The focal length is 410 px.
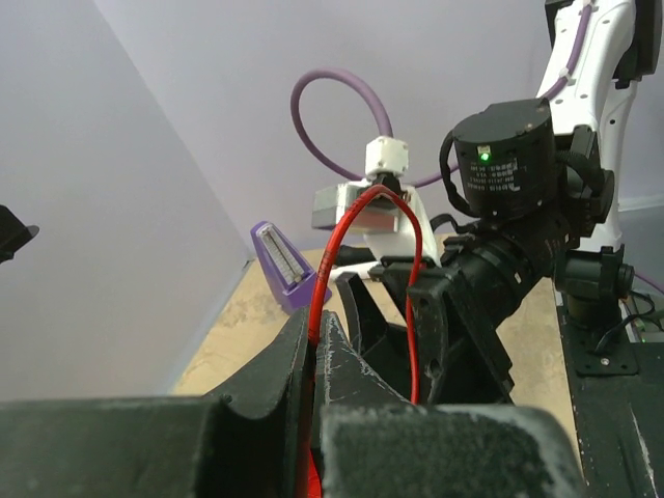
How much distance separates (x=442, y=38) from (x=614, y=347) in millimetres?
538

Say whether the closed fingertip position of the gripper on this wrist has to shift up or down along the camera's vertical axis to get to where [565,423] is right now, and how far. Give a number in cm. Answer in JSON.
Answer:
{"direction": "down", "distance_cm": 18.8}

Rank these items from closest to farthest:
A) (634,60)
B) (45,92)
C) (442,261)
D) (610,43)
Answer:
(442,261)
(610,43)
(634,60)
(45,92)

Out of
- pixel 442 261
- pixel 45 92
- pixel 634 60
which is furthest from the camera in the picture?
pixel 45 92

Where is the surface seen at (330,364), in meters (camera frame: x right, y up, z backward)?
(-0.002, -0.026, -0.092)

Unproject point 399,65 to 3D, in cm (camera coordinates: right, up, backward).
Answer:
(10.9, 33.1, -71.5)

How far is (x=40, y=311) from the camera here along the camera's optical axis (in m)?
0.648

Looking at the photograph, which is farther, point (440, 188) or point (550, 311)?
point (440, 188)

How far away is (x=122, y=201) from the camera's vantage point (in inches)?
31.59

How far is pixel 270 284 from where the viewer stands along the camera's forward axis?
0.857m

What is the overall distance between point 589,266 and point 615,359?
138 mm

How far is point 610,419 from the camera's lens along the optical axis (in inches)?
18.81

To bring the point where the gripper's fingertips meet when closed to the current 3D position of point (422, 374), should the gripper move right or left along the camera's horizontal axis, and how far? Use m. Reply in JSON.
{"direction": "right", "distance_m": 0.052}

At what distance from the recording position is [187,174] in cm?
96.1

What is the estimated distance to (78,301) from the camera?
701 millimetres

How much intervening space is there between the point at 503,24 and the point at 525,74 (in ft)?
0.289

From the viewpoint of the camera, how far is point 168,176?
91.2cm

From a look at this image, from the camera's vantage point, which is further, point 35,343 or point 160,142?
point 160,142

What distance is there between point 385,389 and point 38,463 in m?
0.061

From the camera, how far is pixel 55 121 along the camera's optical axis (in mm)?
701

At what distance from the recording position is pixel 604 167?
0.461m

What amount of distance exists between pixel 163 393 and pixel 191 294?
0.223 m

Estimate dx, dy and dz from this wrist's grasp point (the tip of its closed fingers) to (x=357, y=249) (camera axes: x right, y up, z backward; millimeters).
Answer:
(49, 31, -741)

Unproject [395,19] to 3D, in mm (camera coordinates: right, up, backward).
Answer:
(95, 389, -669)

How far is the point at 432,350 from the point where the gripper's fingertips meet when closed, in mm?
83

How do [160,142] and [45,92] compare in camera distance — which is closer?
[45,92]

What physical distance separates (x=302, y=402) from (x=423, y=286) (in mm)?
133
